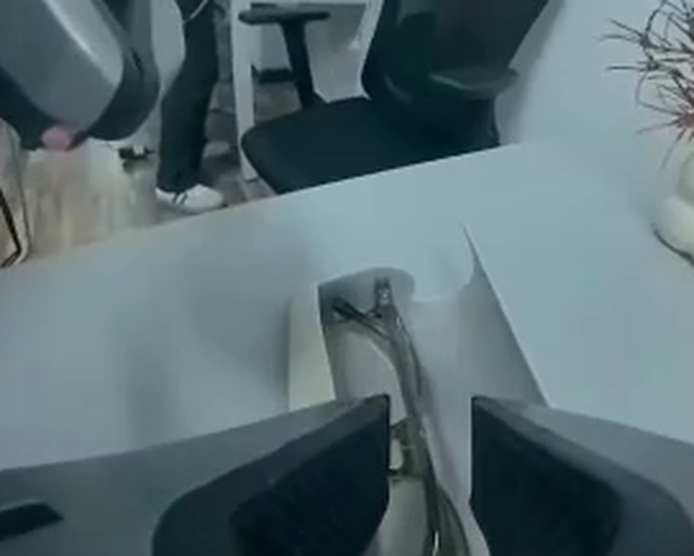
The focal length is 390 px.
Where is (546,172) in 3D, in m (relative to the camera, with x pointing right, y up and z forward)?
(0.183, 0.095, 0.315)

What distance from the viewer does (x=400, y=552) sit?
0.406 ft

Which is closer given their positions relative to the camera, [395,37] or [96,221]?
[395,37]

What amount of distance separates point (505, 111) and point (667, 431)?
3.419ft

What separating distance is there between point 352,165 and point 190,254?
736mm

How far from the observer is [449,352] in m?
0.18

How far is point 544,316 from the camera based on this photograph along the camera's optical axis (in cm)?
20.5

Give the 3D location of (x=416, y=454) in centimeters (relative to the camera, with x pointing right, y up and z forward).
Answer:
(2.5, -7.0, 14.7)

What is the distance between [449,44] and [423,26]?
0.351 ft

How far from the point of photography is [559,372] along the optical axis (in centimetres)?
18.1

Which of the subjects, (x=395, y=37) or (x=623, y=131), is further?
(x=395, y=37)

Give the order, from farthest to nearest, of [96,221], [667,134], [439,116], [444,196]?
[96,221], [439,116], [667,134], [444,196]

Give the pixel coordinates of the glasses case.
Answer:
(495, 318)

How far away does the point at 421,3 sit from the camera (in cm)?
90.3

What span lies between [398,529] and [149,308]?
15.9 cm

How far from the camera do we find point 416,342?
18.7 cm

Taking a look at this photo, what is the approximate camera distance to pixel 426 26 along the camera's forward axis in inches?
36.01

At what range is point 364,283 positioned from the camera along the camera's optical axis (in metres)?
0.19
